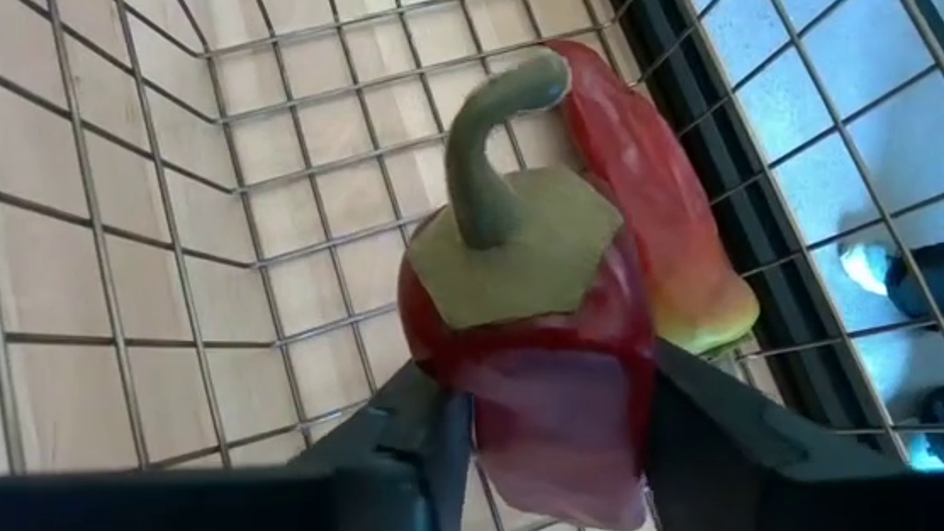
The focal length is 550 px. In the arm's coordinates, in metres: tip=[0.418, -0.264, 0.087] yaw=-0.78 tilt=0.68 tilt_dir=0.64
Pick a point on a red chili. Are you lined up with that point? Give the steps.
Red chili: at (567, 301)
Spot straight below the gripper: (542, 360)
Gap right in the image ≈ -0.004 m
Gap up in the image ≈ 0.004 m
Image right, in the arm's axes = (cos(yaw), sin(yaw)) = (cos(-0.78), sin(-0.78)) = (0.711, -0.703)
Image up, in the arm's axes = (-sin(yaw), cos(yaw)) = (0.703, 0.711)
Move = gap right × image right + gap up × image up = -0.004 × (0.711, -0.703) + 0.004 × (0.703, 0.711) = (0.000, 0.006) m
Target = tip + move = (0.418, -0.264) + (0.000, 0.006) = (0.418, -0.258) m
Length of the move = √(0.000² + 0.006²) = 0.006 m
Lined up (within 0.02 m)? 0.006 < 0.02, so yes
